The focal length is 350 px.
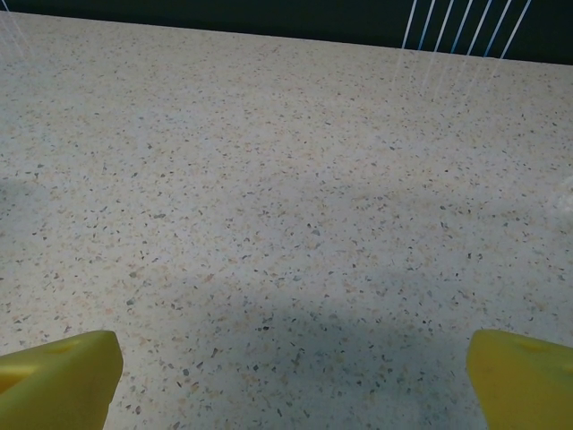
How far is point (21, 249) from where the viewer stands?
20.8 cm

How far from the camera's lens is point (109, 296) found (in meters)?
0.19

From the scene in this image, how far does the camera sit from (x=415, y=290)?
0.647 feet

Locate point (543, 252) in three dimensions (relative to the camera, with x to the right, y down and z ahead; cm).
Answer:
(16.0, 2.1, 21.7)

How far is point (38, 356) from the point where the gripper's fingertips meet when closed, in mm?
59

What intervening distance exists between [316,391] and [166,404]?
0.07 m

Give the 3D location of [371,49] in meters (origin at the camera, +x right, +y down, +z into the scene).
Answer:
(0.094, -0.190, 0.392)

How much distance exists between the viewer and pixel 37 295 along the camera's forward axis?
18.9 cm

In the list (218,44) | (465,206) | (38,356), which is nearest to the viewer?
(38,356)

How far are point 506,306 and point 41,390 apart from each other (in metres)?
0.21

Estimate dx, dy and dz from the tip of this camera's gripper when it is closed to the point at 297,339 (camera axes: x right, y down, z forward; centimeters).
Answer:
(0.4, 2.7, 8.5)

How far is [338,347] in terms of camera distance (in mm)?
176

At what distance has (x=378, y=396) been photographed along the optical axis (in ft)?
0.53

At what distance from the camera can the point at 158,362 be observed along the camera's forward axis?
0.552 ft

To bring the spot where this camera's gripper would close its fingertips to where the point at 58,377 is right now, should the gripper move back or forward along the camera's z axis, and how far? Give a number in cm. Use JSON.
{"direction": "back", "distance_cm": 2.1}

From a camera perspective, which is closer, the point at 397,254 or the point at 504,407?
the point at 504,407

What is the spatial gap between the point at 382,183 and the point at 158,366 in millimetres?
184

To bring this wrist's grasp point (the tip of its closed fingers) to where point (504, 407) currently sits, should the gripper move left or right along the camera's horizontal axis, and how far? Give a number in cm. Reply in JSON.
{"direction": "right", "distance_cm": 4.8}

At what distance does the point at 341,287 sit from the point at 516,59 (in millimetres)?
377

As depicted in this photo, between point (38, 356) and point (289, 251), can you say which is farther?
point (289, 251)

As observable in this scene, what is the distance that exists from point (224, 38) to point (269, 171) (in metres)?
0.23

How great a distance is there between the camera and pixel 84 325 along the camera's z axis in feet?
0.59

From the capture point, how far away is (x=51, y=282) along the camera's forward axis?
7.65 inches

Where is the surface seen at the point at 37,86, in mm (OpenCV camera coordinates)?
(-235, -124, 325)

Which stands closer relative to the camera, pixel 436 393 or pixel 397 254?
pixel 436 393

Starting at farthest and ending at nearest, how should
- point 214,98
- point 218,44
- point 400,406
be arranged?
1. point 218,44
2. point 214,98
3. point 400,406

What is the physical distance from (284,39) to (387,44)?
0.397 feet
